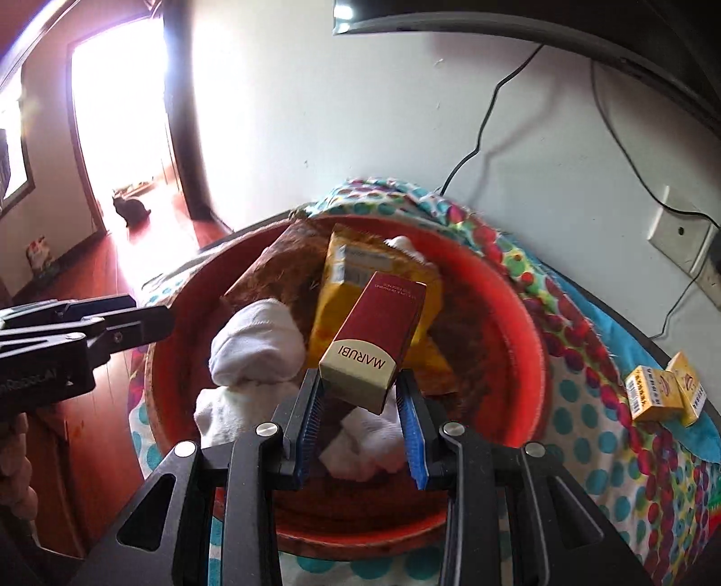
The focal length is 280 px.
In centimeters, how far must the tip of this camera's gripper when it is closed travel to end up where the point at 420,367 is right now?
7.5

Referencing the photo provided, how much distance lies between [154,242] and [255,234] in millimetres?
1963

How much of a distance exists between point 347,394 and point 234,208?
1.380 metres

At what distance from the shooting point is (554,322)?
25.5 cm

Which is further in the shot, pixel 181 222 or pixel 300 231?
pixel 181 222

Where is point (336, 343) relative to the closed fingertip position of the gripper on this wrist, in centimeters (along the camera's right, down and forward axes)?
(-1.0, -2.2, -1.8)

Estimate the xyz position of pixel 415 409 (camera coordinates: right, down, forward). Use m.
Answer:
(0.019, 0.035, 0.089)

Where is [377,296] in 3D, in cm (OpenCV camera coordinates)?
(0.8, -0.5, 12.7)

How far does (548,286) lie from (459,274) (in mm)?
111

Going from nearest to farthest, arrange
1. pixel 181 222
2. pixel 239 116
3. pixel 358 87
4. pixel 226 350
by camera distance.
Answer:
pixel 226 350
pixel 358 87
pixel 239 116
pixel 181 222

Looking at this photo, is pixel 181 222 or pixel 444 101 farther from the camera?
pixel 181 222

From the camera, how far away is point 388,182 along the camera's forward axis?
421 mm

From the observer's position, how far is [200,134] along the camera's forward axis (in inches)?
46.85

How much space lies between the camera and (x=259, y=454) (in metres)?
0.065

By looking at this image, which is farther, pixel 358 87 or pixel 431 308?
pixel 358 87

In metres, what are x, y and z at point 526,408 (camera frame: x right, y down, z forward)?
(0.120, 0.073, 0.165)

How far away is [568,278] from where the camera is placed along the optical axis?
12.73 inches

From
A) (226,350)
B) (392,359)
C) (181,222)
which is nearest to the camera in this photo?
(392,359)

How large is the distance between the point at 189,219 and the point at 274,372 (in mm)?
2197

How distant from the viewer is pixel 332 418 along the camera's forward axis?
0.599 ft

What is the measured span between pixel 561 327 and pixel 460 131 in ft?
1.034

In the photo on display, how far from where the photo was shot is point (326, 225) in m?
0.317

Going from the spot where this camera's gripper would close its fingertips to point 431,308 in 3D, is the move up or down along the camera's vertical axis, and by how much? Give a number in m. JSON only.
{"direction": "up", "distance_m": 0.035}

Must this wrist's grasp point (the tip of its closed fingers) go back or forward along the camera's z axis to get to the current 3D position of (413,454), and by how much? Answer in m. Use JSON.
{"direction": "back", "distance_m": 0.049}

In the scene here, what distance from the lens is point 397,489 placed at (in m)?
0.147

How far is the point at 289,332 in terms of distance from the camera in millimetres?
165

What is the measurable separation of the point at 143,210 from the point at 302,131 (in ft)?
7.503
